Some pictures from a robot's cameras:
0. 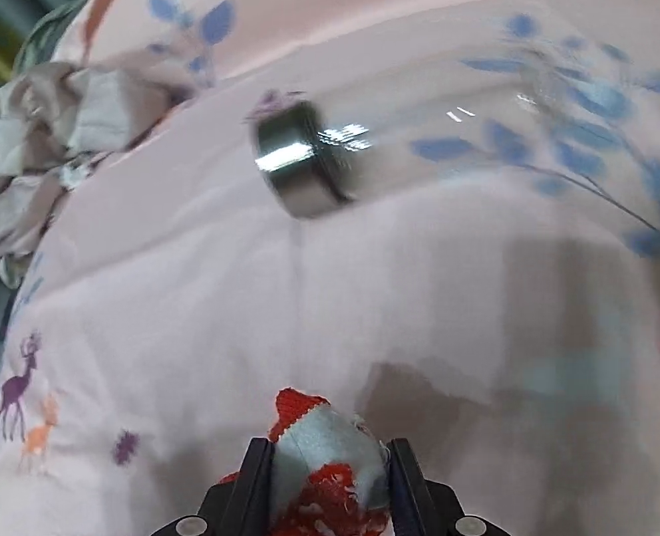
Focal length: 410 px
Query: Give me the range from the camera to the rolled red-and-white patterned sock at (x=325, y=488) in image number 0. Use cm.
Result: 9.5
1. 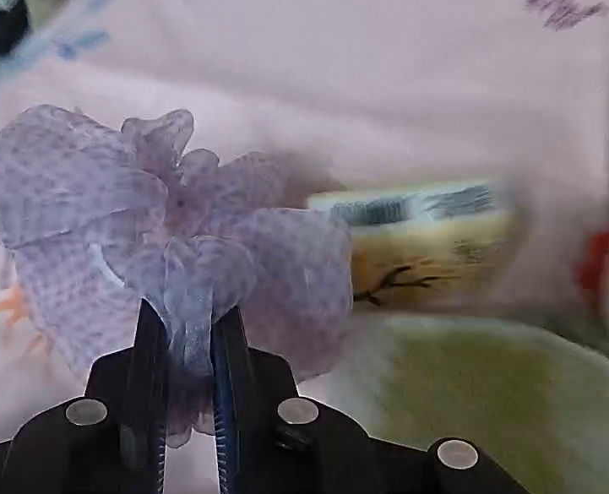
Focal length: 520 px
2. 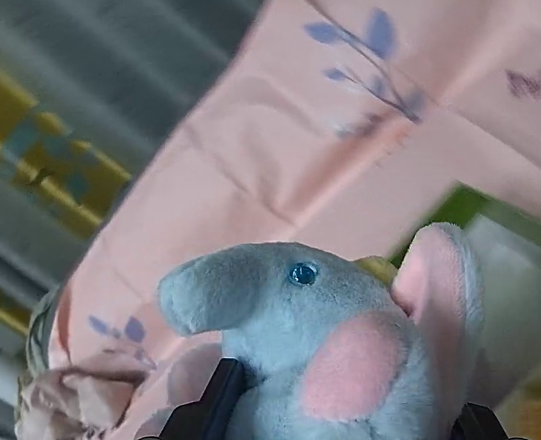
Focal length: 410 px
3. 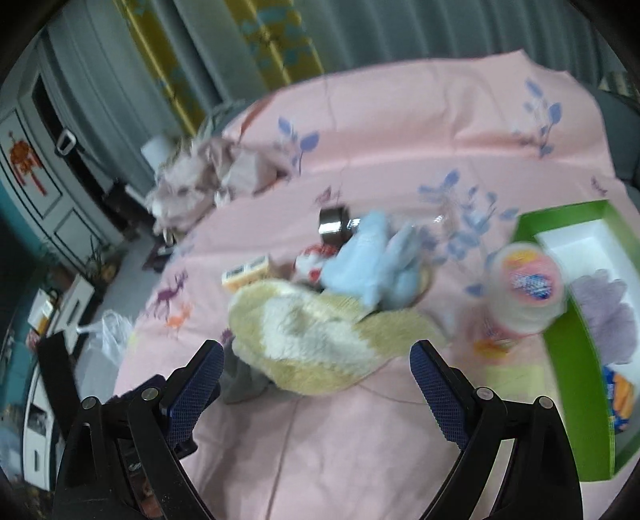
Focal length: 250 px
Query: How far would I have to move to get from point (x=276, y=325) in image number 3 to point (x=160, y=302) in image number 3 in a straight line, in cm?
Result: 34.6
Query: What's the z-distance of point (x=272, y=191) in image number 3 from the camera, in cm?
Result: 51.8
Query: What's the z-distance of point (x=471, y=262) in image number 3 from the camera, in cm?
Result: 25.8
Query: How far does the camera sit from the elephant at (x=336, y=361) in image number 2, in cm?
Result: 9.2
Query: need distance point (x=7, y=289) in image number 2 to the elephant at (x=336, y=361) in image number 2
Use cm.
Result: 128.5
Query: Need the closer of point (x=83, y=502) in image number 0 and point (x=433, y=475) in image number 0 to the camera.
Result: point (x=433, y=475) in image number 0
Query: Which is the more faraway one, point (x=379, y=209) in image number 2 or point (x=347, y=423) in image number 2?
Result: point (x=379, y=209) in image number 2
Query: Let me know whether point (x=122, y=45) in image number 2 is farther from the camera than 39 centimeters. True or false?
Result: True.
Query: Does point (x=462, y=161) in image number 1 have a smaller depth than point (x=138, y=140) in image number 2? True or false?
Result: True.
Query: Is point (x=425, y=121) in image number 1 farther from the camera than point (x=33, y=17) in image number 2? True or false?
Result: False.
